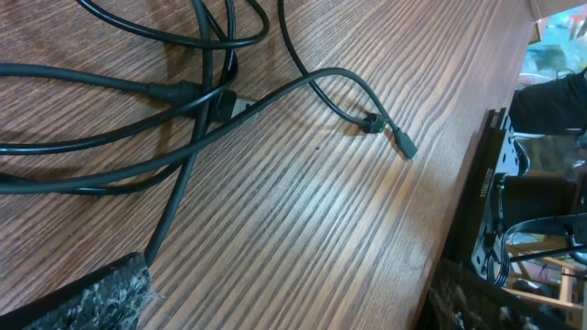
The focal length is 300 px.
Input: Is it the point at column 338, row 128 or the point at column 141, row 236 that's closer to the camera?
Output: point at column 141, row 236
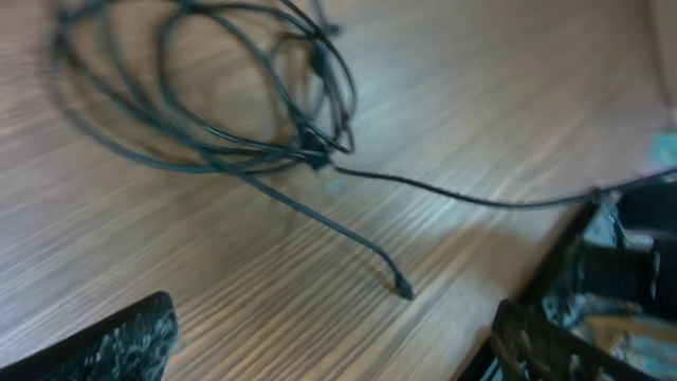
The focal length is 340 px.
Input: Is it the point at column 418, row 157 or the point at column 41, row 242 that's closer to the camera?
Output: point at column 41, row 242
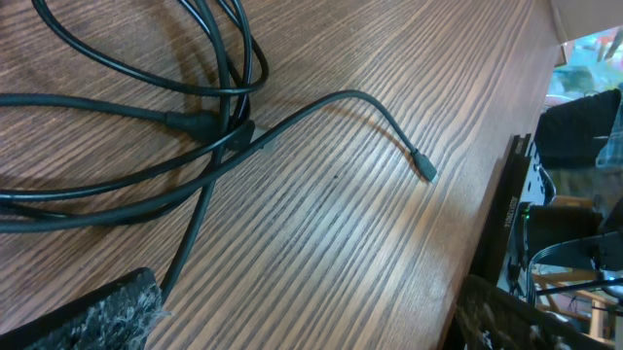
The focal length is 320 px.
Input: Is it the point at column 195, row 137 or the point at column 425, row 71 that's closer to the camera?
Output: point at column 195, row 137
